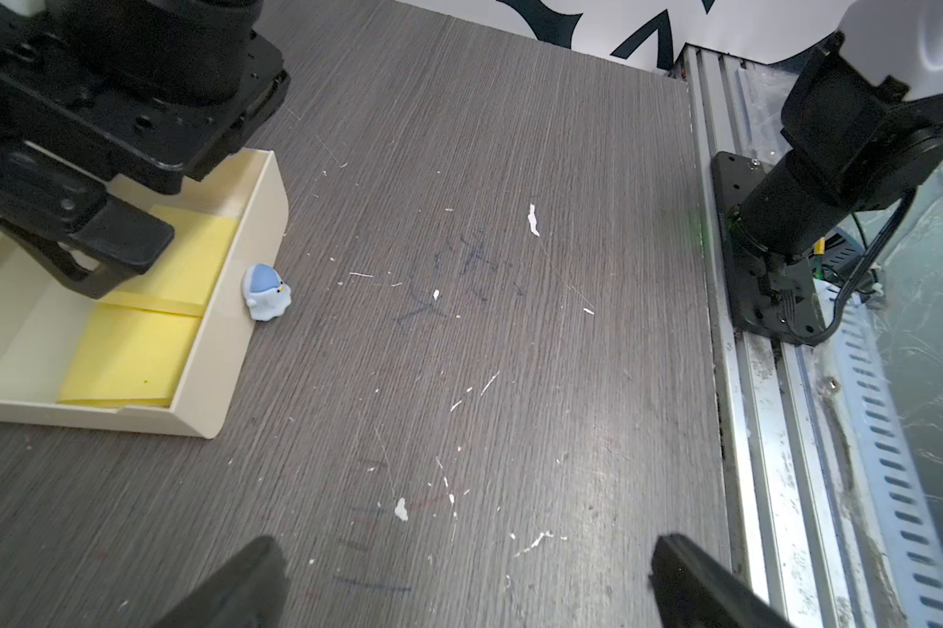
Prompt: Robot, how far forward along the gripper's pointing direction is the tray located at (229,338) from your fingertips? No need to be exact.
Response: 14cm

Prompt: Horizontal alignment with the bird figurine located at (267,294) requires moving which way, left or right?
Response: Left

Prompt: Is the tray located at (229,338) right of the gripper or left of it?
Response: Left

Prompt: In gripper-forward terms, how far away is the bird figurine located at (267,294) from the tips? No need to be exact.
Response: 16cm

